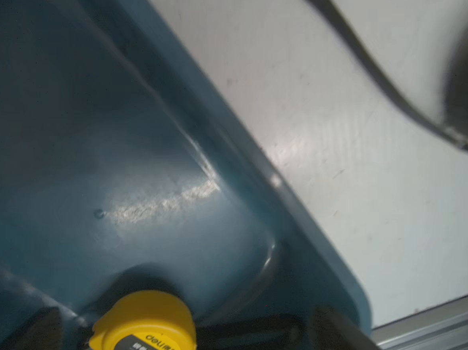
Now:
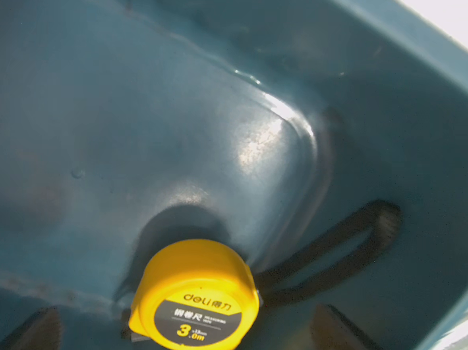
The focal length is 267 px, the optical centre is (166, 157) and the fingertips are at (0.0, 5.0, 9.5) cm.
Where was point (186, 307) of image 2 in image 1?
[144, 344]
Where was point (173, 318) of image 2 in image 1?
[130, 348]
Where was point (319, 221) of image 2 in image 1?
[250, 306]
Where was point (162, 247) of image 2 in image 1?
[137, 290]
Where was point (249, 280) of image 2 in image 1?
[193, 336]
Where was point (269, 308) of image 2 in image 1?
out of view
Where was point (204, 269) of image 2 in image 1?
[167, 320]
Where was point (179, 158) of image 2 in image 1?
[171, 230]
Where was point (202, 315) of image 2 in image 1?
out of view
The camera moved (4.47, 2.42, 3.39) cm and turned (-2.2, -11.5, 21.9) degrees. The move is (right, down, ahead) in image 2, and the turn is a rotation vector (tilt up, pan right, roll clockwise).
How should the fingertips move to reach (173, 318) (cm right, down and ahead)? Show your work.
Match in image 1: (130, 348)
Lens distortion: small
Corrected for the turn = (130, 348) rotated by (2.2, 11.5, -21.9) degrees = (254, 326)
Disparity in x = 254 − 173 = 81 px
Pixels from centre = 254 − 166 = 88 px
Depth = (focal length × move right − pixels from centre × move ahead) / disparity = (267 × 4.47 − 88 × 3.39) / 81 = (1193.49 − 298.32) / 81 = 895.17 / 81 = 11.1 cm
Right of the camera ≈ 0.2 cm
Down from the camera ≈ 6.3 cm
Offset = (right, down, depth) − fingertips = (0.2, 6.3, 11.1) − (0.0, 5.0, 9.5) = (0.2, 1.3, 1.6) cm
Between the fingers? maybe
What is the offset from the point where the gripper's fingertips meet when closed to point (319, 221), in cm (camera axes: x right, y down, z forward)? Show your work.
Match in image 1: (250, 306)
Lens distortion: small, but non-square pixels can throw off triangulation
Estimated depth ≈ 12.9 cm
Right of the camera ≈ 7.3 cm
Down from the camera ≈ 2.9 cm
Offset = (right, down, depth) − fingertips = (7.3, 2.9, 12.9) − (0.0, 5.0, 9.5) = (7.3, -2.1, 3.4) cm
Between the fingers? no
